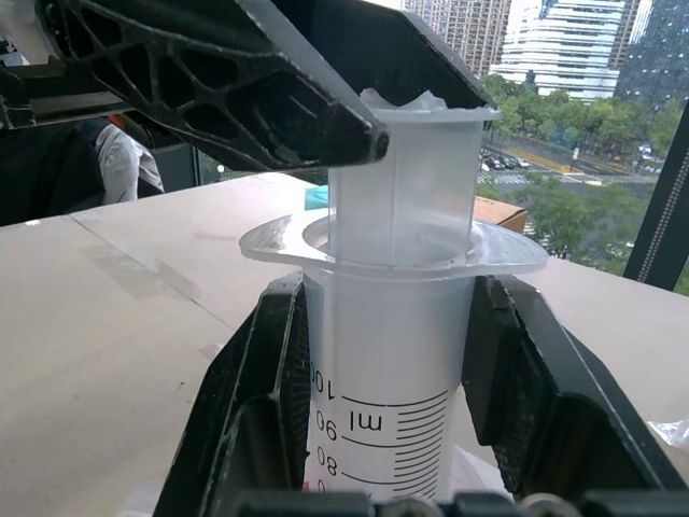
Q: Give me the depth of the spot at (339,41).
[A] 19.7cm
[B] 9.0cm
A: [B] 9.0cm
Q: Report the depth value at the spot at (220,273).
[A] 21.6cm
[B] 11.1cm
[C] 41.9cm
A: [C] 41.9cm
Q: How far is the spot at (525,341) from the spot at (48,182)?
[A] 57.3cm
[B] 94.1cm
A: [B] 94.1cm
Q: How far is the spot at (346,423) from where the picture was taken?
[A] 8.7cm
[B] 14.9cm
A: [A] 8.7cm
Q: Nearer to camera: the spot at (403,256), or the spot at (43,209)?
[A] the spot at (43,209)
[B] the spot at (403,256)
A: [B] the spot at (403,256)
